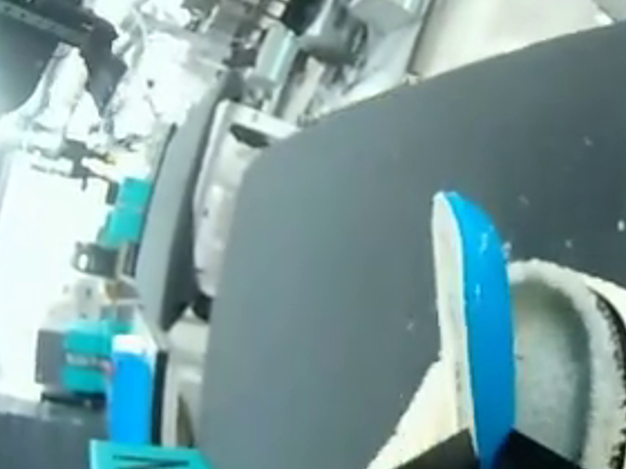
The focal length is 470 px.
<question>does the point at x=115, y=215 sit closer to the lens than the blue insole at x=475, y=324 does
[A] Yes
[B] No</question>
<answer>B</answer>
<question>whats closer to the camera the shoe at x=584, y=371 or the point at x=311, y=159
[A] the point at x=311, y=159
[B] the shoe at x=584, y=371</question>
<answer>B</answer>
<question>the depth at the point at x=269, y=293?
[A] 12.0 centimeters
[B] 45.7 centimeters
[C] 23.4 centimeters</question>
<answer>B</answer>
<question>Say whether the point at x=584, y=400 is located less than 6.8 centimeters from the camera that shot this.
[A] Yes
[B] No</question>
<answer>B</answer>
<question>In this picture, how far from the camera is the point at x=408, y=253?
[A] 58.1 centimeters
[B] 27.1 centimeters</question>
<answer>B</answer>
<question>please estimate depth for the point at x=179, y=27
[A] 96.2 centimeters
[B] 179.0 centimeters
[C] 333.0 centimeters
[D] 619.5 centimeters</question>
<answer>C</answer>
